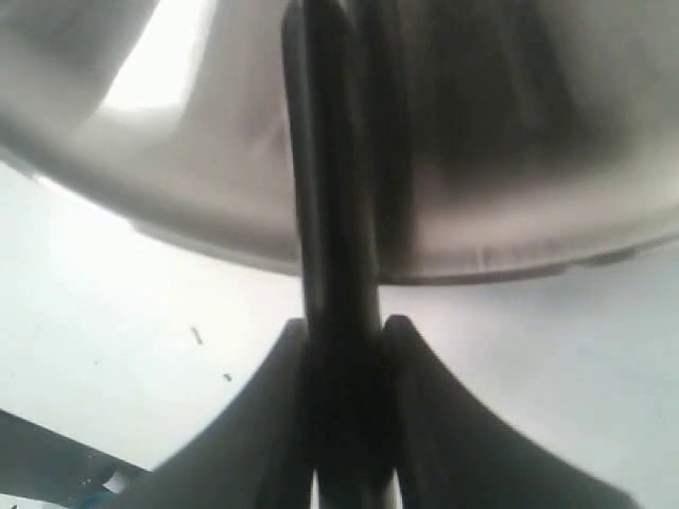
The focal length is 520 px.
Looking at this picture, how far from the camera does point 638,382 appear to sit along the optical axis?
0.136m

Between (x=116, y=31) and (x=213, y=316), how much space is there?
81 mm

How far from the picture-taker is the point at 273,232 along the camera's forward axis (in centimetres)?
13.7

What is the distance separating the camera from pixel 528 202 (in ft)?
0.392

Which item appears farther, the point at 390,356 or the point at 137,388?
the point at 137,388

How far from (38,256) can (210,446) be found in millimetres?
113

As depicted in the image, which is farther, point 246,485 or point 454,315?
point 454,315

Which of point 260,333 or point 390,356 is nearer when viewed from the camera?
point 390,356

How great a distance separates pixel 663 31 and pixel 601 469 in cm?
12.2

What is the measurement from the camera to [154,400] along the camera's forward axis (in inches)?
7.17

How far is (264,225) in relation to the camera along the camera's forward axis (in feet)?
0.450

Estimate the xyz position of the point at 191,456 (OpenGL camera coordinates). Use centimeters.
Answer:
(-2.1, -3.1, -7.4)

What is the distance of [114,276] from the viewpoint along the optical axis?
157 mm

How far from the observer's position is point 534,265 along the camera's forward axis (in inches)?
4.88

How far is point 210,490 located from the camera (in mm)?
64

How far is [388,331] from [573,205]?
0.163 ft

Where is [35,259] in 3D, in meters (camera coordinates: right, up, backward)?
(-0.092, -0.008, -0.160)

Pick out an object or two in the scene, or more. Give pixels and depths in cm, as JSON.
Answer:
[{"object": "plate", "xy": [510, 229], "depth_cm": 12.2}, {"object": "knife", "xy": [333, 190], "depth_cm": 10.1}]
